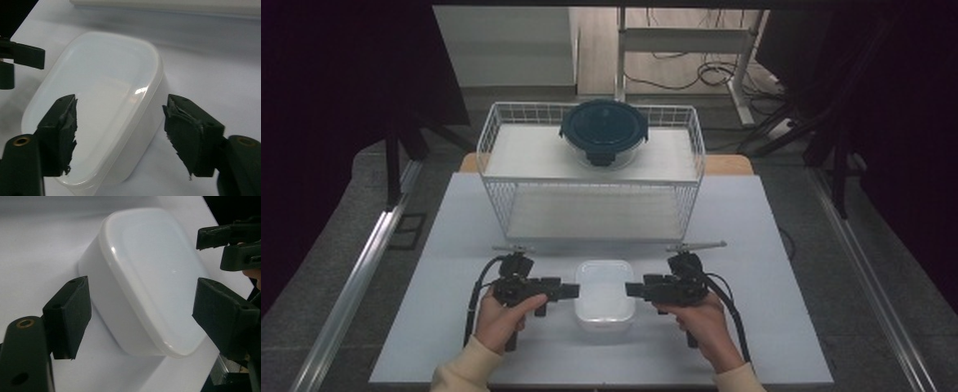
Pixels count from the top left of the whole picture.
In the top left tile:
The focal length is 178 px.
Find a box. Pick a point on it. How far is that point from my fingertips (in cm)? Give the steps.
Where the fingertips would meet: pixel (120, 108), depth ≈ 11.2 cm
Box: pixel (97, 98), depth ≈ 13.9 cm
Forward = object depth - fingertip depth = 13.9 - 11.2 = 2.7 cm
Right of the fingertips ≈ -1.6 cm
Down from the fingertips ≈ -0.6 cm
Distance = √(forward² + right² + down²) = √(2.7² + (-1.6)² + (-0.6)²) = 3.2 cm
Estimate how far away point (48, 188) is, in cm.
20.6
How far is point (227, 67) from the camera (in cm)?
16.1
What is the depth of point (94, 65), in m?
0.16
